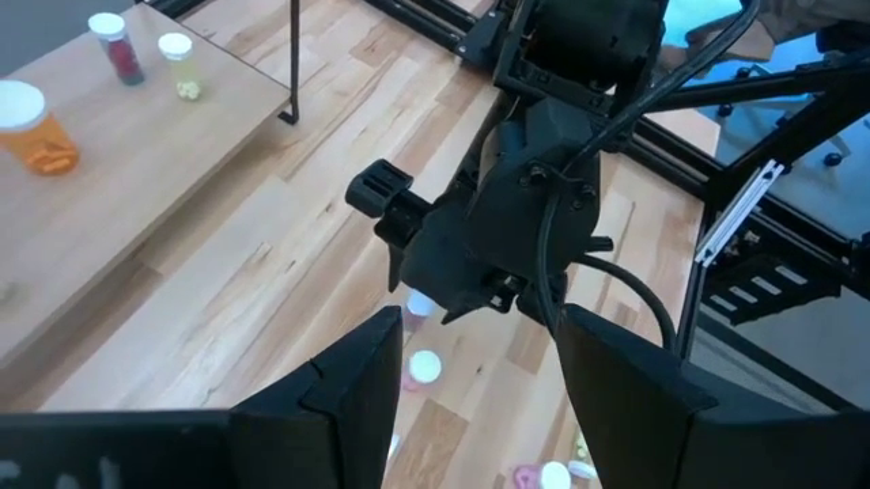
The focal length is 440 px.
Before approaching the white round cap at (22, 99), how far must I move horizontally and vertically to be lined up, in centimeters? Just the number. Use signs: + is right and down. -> [-32.2, -4.9]
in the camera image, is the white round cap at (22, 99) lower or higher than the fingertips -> higher
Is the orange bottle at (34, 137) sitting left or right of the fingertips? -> left
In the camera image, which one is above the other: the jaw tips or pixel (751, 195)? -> pixel (751, 195)
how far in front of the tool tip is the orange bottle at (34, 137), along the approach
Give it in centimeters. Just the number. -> 24.6
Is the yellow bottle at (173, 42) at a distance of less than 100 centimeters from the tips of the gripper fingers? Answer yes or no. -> yes
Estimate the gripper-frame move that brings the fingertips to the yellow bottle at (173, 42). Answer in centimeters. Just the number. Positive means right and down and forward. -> [-25.0, -9.6, 33.4]
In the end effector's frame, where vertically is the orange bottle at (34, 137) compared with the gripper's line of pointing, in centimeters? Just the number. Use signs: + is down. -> -2.1
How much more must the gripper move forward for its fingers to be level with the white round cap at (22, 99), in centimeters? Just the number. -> 24.6
